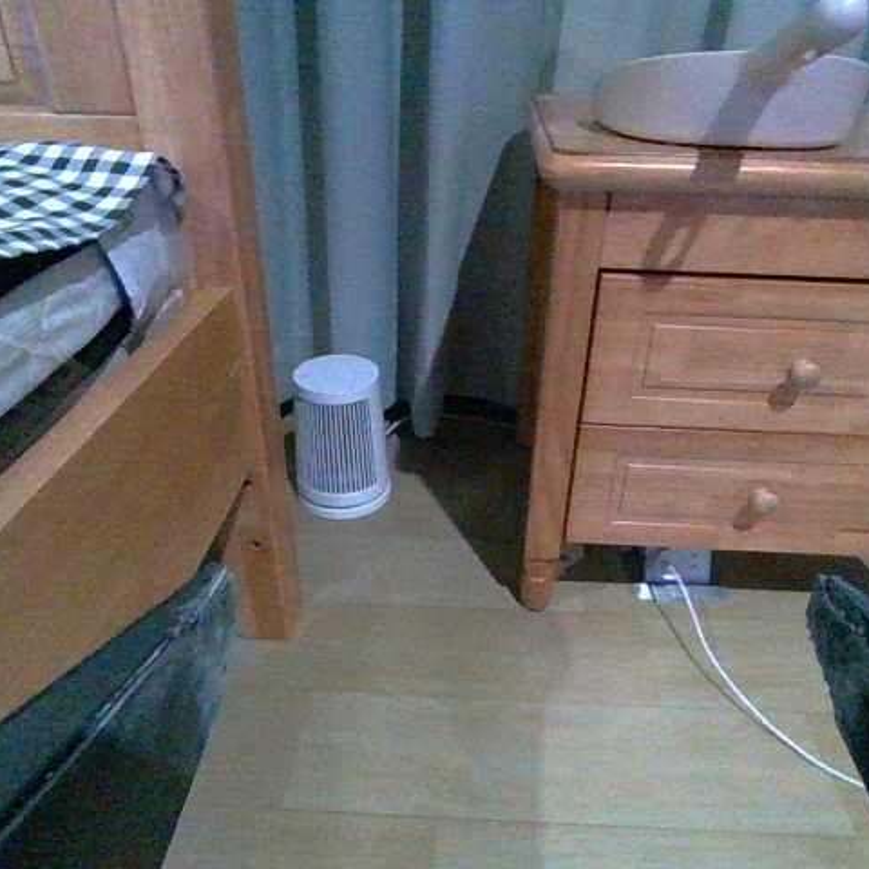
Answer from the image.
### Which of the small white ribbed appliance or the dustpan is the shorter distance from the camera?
The dustpan is closest.

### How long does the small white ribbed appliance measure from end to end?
It measures roughly 22.6 centimetres.

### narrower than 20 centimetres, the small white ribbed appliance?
yes

